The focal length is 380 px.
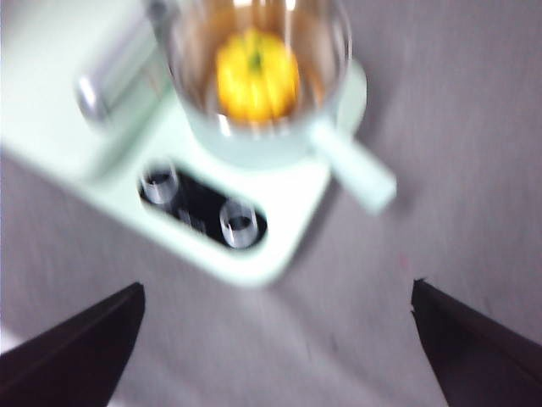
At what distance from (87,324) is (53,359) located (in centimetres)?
1.3

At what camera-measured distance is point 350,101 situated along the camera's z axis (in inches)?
16.22

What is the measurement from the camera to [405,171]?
43.9cm

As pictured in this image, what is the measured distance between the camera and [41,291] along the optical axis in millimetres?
394

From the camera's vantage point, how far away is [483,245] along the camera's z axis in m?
0.408

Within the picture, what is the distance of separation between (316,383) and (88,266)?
0.260m

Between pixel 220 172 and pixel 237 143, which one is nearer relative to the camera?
pixel 237 143

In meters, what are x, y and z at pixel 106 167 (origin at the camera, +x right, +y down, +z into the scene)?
(-0.161, -0.033, 0.361)

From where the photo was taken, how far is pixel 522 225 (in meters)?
0.416

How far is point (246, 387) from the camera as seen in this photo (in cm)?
36.2

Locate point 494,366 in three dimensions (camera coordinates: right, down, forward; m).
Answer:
(0.046, 0.035, 0.082)

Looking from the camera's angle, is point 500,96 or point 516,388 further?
point 500,96

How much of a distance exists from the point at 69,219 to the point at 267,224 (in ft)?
0.745

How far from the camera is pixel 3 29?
1.306 ft

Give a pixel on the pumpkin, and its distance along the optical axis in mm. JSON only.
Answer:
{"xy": [257, 75], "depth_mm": 356}

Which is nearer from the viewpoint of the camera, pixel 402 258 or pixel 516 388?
pixel 516 388

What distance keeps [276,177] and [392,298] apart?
6.72 inches

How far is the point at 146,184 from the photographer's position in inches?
13.96
